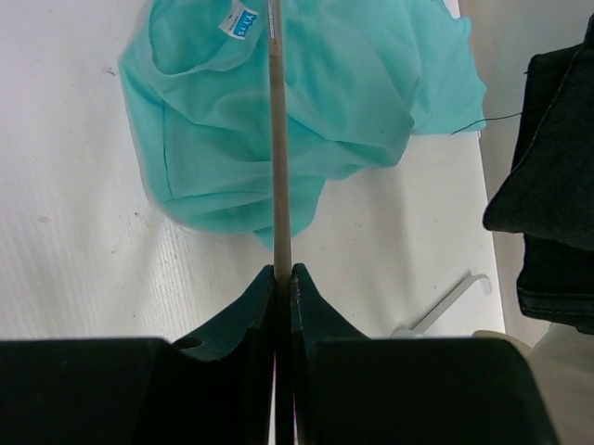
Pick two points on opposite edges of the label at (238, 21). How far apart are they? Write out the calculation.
Physical span ~ 2.3 cm
Opposite edges: (227, 15), (250, 28)
Span in pixels = sqrt((250 - 227)**2 + (28 - 15)**2) = 26 px
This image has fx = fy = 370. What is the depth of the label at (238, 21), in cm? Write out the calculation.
Distance = focal length * physical span / span in pixels = 370 * 2.3 / 26 = 32.7 cm
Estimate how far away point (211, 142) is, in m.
0.298
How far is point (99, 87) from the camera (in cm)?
27.1
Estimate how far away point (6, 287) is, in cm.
23.6
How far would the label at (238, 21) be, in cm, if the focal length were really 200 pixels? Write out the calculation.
Distance = focal length * physical span / span in pixels = 200 * 2.3 / 26 = 17.7 cm
